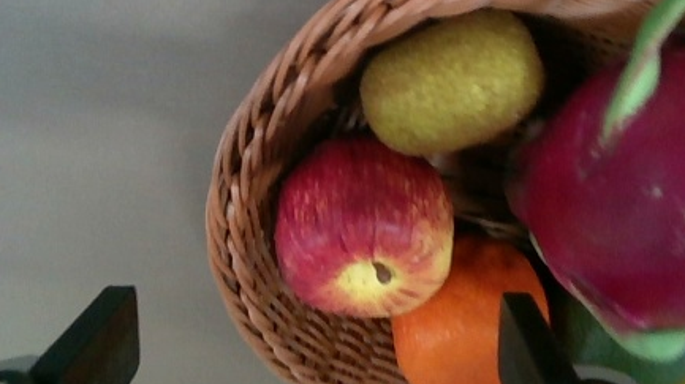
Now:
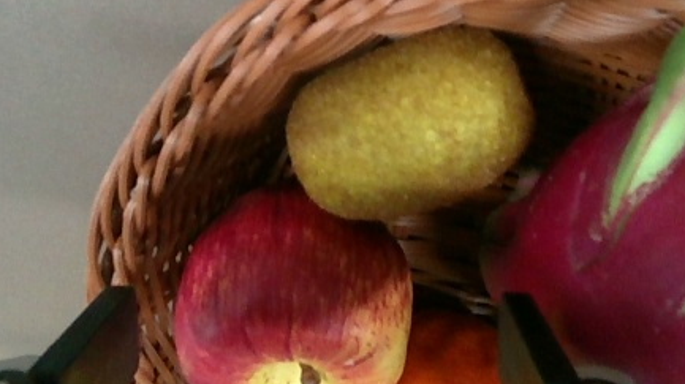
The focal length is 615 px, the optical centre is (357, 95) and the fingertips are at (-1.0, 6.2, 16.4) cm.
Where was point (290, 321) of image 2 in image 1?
[374, 229]
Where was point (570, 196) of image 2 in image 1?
[574, 129]
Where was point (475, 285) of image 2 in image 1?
[492, 212]
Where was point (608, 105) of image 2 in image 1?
[596, 66]
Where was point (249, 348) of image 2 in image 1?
[344, 250]
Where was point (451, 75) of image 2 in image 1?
[488, 45]
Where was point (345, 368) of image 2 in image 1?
[412, 265]
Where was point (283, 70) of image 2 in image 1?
[362, 45]
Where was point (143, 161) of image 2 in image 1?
[258, 117]
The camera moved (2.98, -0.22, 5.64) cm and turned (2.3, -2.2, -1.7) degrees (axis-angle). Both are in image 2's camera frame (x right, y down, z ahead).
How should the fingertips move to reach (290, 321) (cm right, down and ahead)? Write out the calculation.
Same point in image 1: (374, 229)
Lens distortion: small
With the camera's turn undone = (374, 229) rotated by (-2.3, 2.2, 1.7) degrees = (394, 256)
Shift in x = 394 - 290 = 104 px
Pixels from centre = 394 - 357 = 37 px
Depth = (focal length * move right - pixels from centre * move ahead) / shift = (615 * 2.98 - 37 * 5.64) / 104 = (1832.7 - 208.68) / 104 = 1624.02 / 104 = 15.6 cm
Right of the camera = (x - centre x) * depth / focal length = (290 - 357) * 15.6 / 615 = -1.7 cm
Down from the camera = (y - centre y) * depth / focal length = (321 - 95) * 15.6 / 615 = 5.7 cm
Offset = (right, down, depth) - fingertips = (-1.7, 5.7, 15.6) - (-1.0, 6.2, 16.4) = (-0.7, -0.5, -0.8) cm
If I closed now, would that point be between the fingertips? yes
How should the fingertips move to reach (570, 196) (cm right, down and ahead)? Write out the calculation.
Same point in image 1: (574, 129)
Lens distortion: small
With the camera's turn undone = (574, 129) rotated by (-2.3, 2.2, 1.7) degrees = (600, 161)
Shift in y = 161 - 196 = -35 px
Pixels from centre = 161 - 95 = 66 px
Depth = (focal length * move down - pixels from centre * move ahead) / shift = (615 * (-0.22) - 66 * 5.64) / (-35) = (-135.3 - 372.24) / (-35) = -507.54 / (-35) = 14.5 cm
Right of the camera = (x - centre x) * depth / focal length = (570 - 357) * 14.5 / 615 = 5.0 cm
Down from the camera = (y - centre y) * depth / focal length = (196 - 95) * 14.5 / 615 = 2.4 cm
Offset = (right, down, depth) - fingertips = (5.0, 2.4, 14.5) - (-1.0, 6.2, 16.4) = (6.0, -3.8, -1.9) cm
If I closed now, would that point be between the fingertips? no
